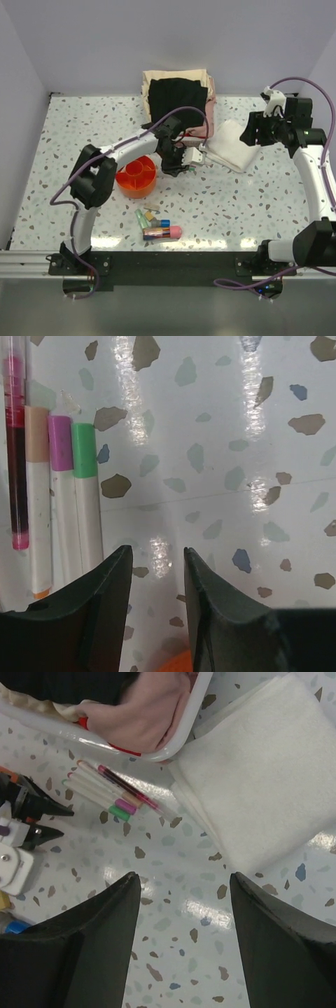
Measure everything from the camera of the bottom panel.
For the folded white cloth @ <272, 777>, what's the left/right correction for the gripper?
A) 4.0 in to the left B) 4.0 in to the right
B
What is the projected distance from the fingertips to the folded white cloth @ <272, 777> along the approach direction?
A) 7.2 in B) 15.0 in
A
